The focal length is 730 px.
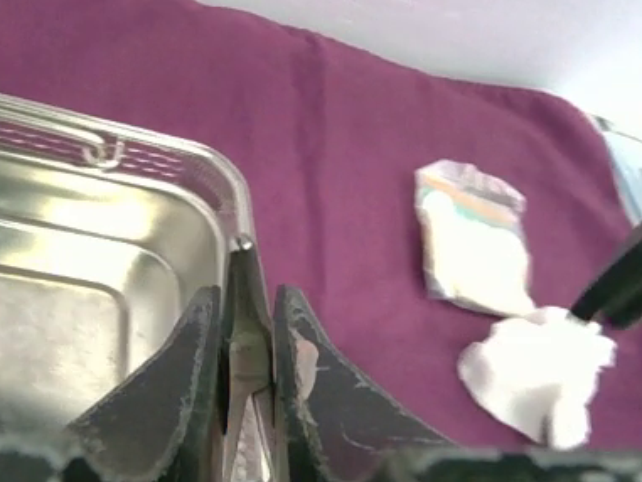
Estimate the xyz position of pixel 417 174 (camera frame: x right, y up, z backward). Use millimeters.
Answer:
(63, 45, -497)

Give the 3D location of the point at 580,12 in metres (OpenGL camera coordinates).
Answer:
(0.215, 0.192, -0.620)

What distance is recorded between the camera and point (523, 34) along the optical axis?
0.631m

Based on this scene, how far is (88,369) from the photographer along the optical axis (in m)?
0.307

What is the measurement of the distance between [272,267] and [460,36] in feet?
1.066

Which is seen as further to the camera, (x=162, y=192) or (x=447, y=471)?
(x=162, y=192)

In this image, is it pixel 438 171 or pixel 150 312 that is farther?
pixel 438 171

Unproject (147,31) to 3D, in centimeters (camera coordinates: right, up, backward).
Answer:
(-11.5, 13.8, -46.7)

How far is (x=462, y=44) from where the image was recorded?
0.630m

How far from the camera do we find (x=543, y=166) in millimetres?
603

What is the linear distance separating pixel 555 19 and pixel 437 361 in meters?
0.351

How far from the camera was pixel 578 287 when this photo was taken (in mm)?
525

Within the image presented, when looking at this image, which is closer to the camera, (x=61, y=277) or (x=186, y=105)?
(x=61, y=277)

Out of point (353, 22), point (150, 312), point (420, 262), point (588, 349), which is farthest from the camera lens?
point (353, 22)

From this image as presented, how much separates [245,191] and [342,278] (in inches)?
4.42

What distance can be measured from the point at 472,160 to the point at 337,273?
0.192m

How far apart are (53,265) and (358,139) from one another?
0.248 m

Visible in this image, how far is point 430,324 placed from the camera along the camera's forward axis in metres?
0.433

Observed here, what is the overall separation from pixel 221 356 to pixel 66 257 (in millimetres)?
248

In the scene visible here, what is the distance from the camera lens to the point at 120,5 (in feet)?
1.533

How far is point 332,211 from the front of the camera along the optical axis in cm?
45.1

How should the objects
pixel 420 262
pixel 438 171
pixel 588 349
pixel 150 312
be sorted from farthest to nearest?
pixel 438 171 > pixel 420 262 > pixel 588 349 > pixel 150 312

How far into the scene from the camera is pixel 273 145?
0.462m
